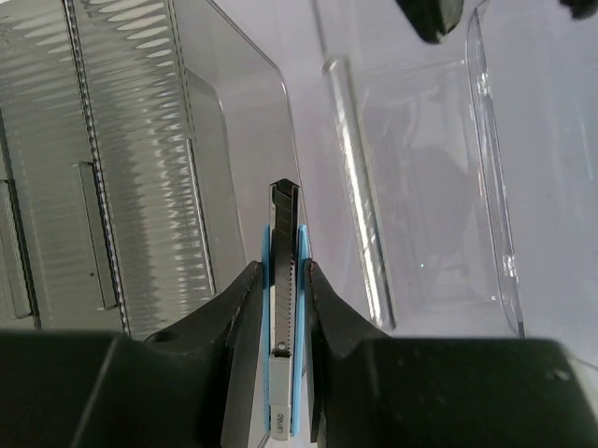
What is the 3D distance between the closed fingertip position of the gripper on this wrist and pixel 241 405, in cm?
7.5

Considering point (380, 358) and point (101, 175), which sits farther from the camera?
point (101, 175)

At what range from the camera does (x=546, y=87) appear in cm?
35.2

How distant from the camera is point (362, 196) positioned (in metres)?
0.326

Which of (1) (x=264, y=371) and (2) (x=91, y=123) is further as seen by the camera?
(2) (x=91, y=123)

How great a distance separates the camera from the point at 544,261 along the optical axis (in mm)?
352

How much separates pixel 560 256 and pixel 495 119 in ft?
0.482

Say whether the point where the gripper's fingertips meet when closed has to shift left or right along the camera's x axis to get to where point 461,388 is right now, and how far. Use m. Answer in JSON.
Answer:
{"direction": "right", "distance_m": 0.020}

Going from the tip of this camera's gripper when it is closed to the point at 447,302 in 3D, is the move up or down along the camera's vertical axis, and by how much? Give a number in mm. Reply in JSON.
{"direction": "down", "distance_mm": 58}

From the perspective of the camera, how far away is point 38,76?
17.8 cm

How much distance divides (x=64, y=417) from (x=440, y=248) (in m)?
0.380

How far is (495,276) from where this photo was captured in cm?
36.2

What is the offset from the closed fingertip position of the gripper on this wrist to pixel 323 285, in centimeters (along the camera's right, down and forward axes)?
(1.4, 0.1, -3.6)

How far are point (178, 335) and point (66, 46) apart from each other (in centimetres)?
17.1

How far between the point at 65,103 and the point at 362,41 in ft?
1.038

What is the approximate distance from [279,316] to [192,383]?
0.283 feet

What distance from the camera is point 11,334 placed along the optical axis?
3.4 centimetres

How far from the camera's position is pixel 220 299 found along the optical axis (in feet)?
0.333

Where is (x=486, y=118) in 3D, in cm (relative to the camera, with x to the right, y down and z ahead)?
(18.8, -11.2, 36.4)

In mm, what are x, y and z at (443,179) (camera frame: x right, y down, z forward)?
(147, -51, 373)

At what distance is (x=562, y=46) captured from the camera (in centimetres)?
34.8

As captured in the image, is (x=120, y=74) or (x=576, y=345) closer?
(x=120, y=74)

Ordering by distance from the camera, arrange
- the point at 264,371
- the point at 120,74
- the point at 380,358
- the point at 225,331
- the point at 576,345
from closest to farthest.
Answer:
the point at 380,358 → the point at 225,331 → the point at 264,371 → the point at 120,74 → the point at 576,345

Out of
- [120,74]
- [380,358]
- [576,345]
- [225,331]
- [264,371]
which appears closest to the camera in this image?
[380,358]

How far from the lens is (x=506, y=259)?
36.0cm

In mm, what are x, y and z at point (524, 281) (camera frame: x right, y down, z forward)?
(221, 51, 356)

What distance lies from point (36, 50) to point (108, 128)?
0.055 m
